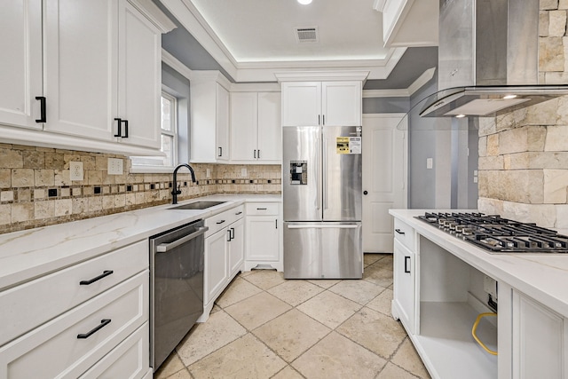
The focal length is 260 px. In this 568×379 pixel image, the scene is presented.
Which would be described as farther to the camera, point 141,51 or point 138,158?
point 138,158

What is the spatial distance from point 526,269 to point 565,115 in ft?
3.62

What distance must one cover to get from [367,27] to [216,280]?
2.85m

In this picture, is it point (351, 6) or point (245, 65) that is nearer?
point (351, 6)

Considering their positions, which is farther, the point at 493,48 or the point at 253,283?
the point at 253,283

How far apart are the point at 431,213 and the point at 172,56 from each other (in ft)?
9.33

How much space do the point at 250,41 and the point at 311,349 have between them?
3.03 metres

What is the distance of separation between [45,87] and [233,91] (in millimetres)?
2604

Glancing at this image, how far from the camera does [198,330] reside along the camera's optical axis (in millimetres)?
2025

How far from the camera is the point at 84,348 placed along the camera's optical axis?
1043 mm

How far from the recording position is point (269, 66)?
11.0 ft

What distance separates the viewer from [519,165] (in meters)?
1.52

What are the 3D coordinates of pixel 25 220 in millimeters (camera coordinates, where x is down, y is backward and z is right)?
(162, -1359, -1348)

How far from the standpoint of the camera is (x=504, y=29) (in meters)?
1.31

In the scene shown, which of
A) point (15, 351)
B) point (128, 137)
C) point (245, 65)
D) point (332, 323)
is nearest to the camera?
point (15, 351)

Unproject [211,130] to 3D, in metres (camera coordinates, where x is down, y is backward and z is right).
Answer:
(-0.70, -3.14, -0.87)

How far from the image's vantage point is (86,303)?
104 cm

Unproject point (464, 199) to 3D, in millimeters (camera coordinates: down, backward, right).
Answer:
(103, -2752, 1905)

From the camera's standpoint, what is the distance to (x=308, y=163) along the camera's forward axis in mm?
3008

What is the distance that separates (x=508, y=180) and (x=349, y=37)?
2083mm

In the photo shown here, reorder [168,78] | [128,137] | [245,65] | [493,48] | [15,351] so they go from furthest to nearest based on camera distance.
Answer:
1. [245,65]
2. [168,78]
3. [128,137]
4. [493,48]
5. [15,351]

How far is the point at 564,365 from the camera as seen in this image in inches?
28.2

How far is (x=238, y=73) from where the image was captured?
3.40m
